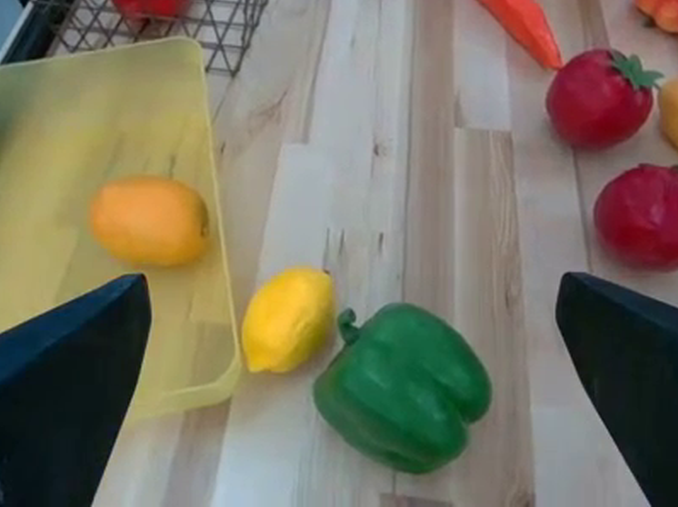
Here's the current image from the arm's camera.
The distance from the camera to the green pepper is 26 centimeters.
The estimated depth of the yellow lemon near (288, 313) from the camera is 31 centimeters.
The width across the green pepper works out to 7 centimeters.
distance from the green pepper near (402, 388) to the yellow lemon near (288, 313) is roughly 8 centimeters
